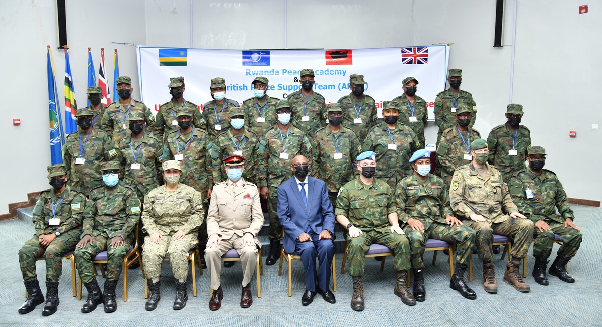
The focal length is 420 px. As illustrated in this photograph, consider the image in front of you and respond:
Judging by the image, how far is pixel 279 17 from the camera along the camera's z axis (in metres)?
8.09

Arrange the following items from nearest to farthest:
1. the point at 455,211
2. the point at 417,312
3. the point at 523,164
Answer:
the point at 417,312
the point at 455,211
the point at 523,164

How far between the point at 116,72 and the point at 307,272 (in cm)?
518

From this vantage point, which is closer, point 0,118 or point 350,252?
point 350,252

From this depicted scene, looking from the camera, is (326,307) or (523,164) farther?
(523,164)

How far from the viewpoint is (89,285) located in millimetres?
4004

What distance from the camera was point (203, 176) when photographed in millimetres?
5203

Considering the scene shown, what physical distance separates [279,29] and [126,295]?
224 inches

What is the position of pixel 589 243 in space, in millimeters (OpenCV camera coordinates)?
(3774, 1046, 5516)

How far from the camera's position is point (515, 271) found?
14.3 ft

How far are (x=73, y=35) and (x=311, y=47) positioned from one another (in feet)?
13.6

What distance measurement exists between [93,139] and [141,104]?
94cm

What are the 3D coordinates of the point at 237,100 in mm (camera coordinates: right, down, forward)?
(-1145, -1136, 7613)

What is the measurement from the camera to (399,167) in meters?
5.34

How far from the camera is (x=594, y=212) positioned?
6871mm

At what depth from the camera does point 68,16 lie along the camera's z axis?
22.6 feet

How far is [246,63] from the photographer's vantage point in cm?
760

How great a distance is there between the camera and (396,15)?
8250 mm

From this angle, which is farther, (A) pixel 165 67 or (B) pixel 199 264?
(A) pixel 165 67

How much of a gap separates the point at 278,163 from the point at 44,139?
4.29 metres

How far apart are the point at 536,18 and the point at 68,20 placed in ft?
25.9

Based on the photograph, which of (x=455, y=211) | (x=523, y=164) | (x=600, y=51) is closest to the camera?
(x=455, y=211)

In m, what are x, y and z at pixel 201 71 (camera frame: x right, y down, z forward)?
(-1.77, -1.63, 7.48)
